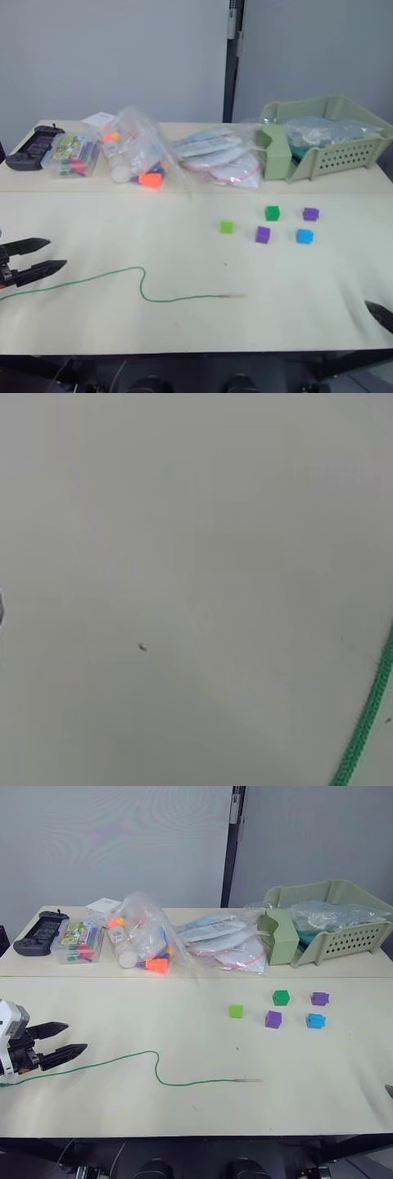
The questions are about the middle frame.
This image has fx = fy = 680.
[request] What's the range from the camera to the spot at pixel (x=376, y=554)? Give it in mm. Roughly is fine.
[reply] 194 millimetres or so.
[request] I'd like to know the distance between the spot at pixel (x=116, y=618) and the spot at pixel (x=238, y=610). Give it in mm. Roughly is fine.
[reply] I get 31 millimetres.
[request] Report the depth value at the spot at pixel (x=116, y=618). Give it in mm. Roughly is fine.
[reply] Roughly 169 millimetres from the viewpoint.
[request] Depth check: is the spot at pixel (x=227, y=727) in front of the spot at pixel (x=314, y=592) from the camera's point of view? True or false?
[reply] True
[request] Report the depth value at the spot at pixel (x=286, y=783). Give it in mm. Roughly is fine.
[reply] 153 millimetres from the camera.
[request] Find the distance between the spot at pixel (x=387, y=684) and the camera. Give it in mm. Roughly is fine.
[reply] Roughly 169 millimetres from the viewpoint.
[request] Can you tell if the spot at pixel (x=238, y=610) is more than 300 millimetres away from the camera? True or false?
[reply] False
